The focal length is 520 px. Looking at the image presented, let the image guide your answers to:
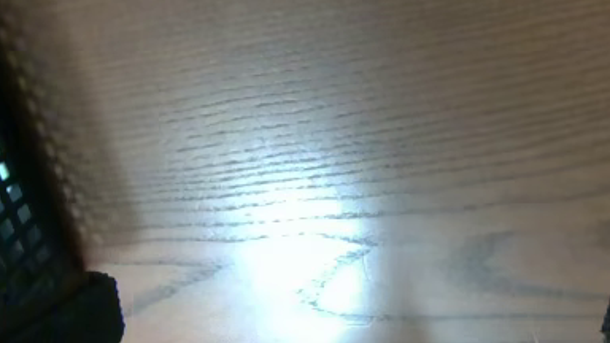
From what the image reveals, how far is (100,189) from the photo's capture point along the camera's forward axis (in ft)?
0.97

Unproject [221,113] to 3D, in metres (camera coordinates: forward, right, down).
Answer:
(0.267, -0.042, -0.030)

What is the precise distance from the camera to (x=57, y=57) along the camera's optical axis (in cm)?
26.7

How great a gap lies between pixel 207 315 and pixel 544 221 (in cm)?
20.0

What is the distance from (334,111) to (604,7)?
0.14 m

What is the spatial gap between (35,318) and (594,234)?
26.7cm

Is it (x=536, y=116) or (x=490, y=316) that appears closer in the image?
(x=536, y=116)

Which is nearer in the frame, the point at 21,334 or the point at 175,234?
the point at 21,334

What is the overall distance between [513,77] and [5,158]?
253mm

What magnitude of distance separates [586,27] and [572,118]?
4.5 centimetres

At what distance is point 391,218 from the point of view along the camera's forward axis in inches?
10.93

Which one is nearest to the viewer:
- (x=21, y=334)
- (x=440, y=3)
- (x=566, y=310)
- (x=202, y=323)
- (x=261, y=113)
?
(x=21, y=334)

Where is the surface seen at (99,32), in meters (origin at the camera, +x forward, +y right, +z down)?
(0.259, -0.100, -0.069)

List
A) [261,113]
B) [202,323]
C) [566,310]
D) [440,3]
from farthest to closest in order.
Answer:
[202,323], [566,310], [261,113], [440,3]

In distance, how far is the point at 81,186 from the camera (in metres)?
0.29

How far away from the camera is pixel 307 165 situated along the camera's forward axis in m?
0.27

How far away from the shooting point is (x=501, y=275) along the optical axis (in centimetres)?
28.3

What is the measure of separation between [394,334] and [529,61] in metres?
0.17

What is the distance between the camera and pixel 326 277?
0.977 feet

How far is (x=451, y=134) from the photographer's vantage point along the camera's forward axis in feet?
0.83

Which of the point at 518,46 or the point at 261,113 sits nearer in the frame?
the point at 518,46

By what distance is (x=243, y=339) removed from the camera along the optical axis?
0.32 meters

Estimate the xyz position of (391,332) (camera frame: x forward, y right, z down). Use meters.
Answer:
(0.307, 0.052, 0.094)
